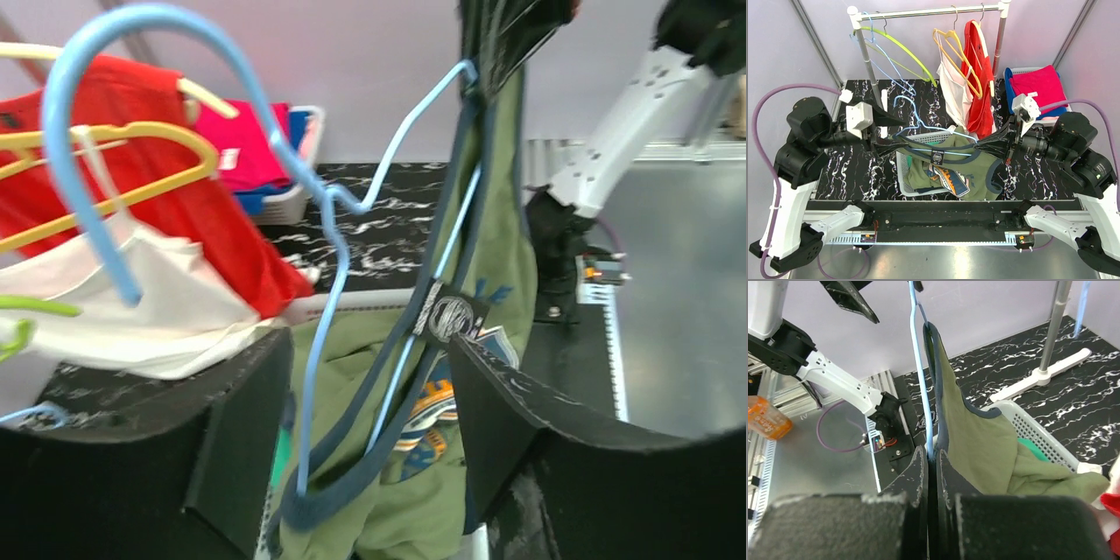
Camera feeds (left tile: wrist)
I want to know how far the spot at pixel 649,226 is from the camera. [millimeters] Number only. 723
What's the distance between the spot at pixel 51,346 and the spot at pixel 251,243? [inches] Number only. 10.2
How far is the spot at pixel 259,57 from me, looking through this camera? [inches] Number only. 33.6
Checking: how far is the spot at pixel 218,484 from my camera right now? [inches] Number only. 3.5
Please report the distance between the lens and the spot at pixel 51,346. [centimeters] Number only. 51.4
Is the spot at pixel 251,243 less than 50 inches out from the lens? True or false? True.
